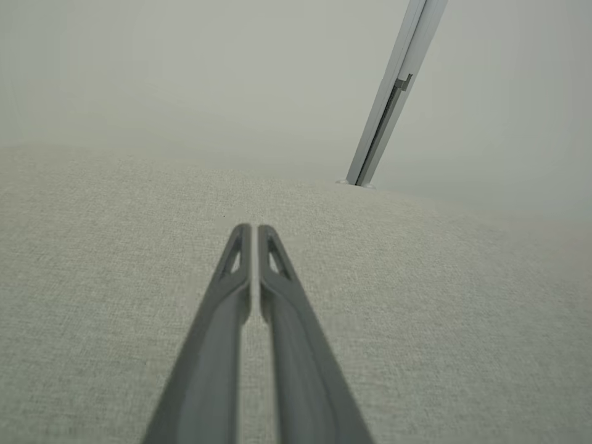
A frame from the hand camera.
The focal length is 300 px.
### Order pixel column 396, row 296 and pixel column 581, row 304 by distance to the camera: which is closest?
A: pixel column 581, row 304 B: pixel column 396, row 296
B

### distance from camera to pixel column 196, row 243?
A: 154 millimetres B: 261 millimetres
B

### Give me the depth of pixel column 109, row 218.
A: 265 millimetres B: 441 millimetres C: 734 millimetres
A

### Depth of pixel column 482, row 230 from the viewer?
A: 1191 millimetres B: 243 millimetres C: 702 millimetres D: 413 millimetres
D

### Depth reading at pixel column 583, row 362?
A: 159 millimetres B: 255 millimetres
B

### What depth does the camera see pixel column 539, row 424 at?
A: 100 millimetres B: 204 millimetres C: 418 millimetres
B

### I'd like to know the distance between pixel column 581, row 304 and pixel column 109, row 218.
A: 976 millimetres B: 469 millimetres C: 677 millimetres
B

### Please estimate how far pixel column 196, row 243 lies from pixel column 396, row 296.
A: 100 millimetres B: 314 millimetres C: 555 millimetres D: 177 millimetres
D

